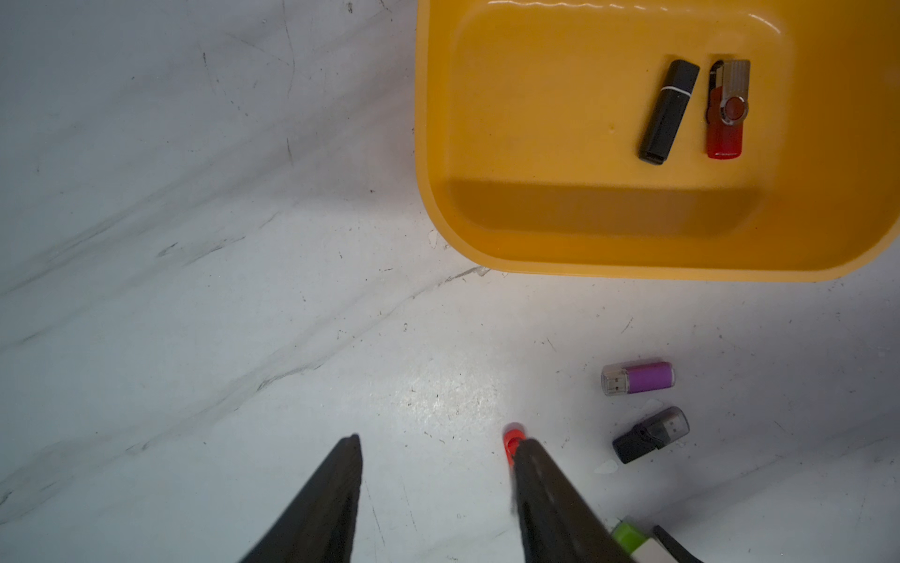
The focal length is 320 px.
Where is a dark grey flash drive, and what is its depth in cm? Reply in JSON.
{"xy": [676, 90], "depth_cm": 19.3}
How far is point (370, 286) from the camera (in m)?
0.22
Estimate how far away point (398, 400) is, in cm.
23.0
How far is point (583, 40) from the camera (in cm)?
19.7
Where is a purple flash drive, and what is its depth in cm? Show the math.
Location: (651, 376)
Edges: (602, 383), (674, 373)
Apparent size = sqrt((674 - 602)^2 + (383 - 373)^2) = 73 px
Actual size ≈ 5.1 cm
Depth = focal length * actual size / apparent size = 320 * 5.1 / 73 = 22.4 cm
